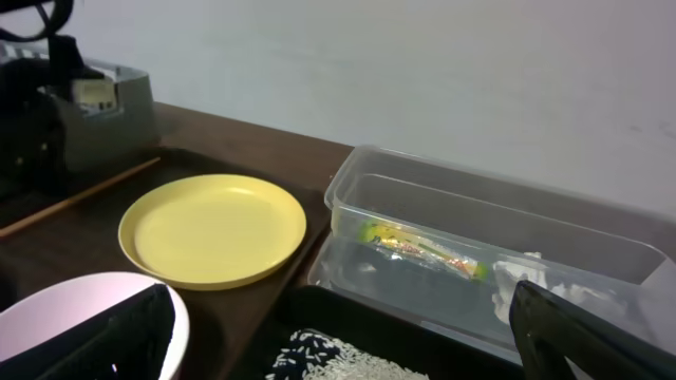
Find the depth of the yellow plate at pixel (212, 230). Give it in mm.
Approx. 371 mm
If the gripper were to line up with the yellow plate, would it shift left or right?
Left
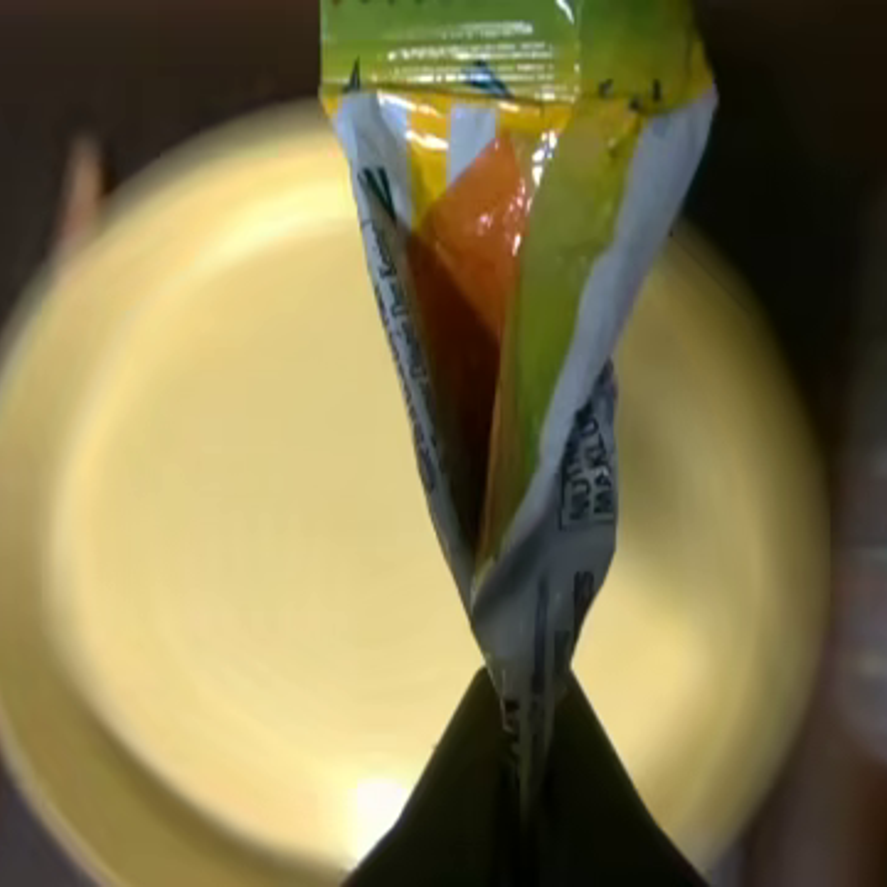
Find the depth of the yellow plate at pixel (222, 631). Give it in mm.
Approx. 200 mm
If the gripper were to line up with the yellow plate, would it shift left or right?
Left
